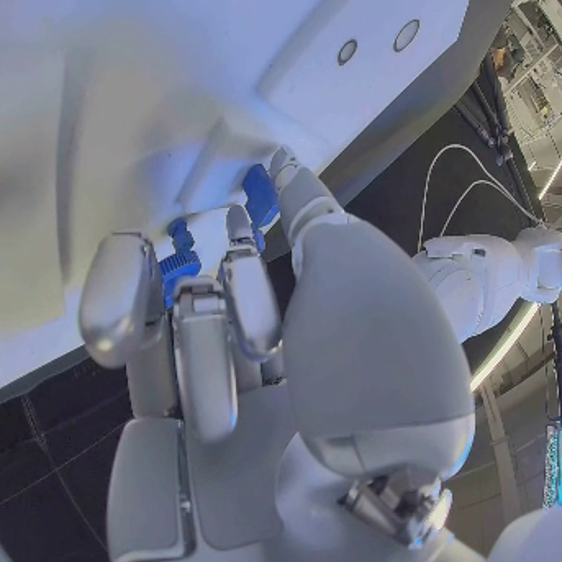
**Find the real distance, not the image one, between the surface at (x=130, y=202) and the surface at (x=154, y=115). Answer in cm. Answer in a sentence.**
The surface at (x=154, y=115) lies at a distance from the surface at (x=130, y=202) of about 4.0 centimetres.

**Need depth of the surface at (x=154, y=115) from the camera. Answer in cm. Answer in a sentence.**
The surface at (x=154, y=115) has a depth from the camera of 6.3 centimetres.

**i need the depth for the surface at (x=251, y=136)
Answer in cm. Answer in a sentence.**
Looking through the camera, the surface at (x=251, y=136) is about 10.3 centimetres away.

